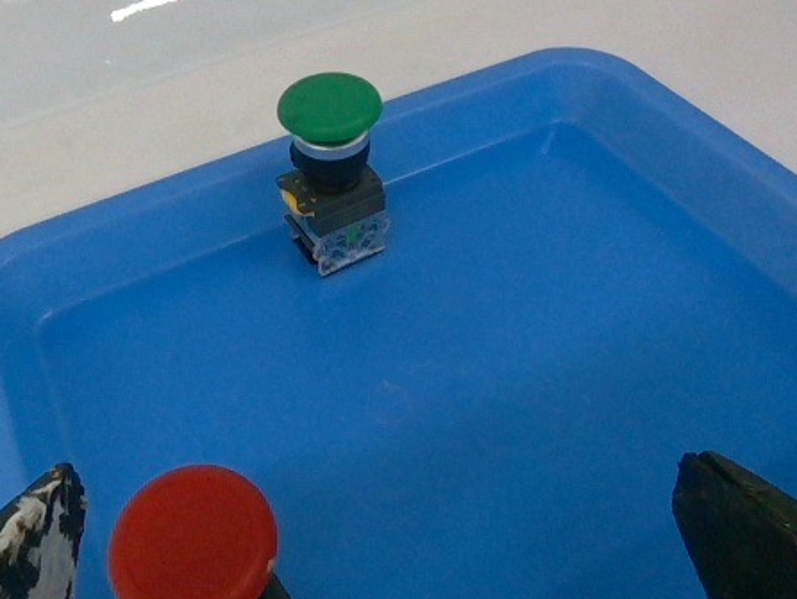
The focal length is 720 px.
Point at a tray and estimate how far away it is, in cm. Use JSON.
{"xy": [604, 295], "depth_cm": 29.8}
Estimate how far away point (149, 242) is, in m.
0.310
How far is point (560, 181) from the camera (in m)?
0.343
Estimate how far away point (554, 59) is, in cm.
35.7
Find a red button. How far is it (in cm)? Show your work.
Pixel: (192, 548)
Endpoints: (109, 550), (276, 550)
Size in the image = 276 - 109 = 167 px
Actual size ≈ 3.8 cm
Depth = focal length × actual size / size in the image = 720 × 3.8 / 167 = 16.4 cm
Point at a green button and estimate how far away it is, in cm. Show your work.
Pixel: (327, 108)
Endpoints: (277, 108), (381, 108)
Size in the image = 381 - 277 = 104 px
Actual size ≈ 3.8 cm
Depth = focal length × actual size / size in the image = 720 × 3.8 / 104 = 26.3 cm
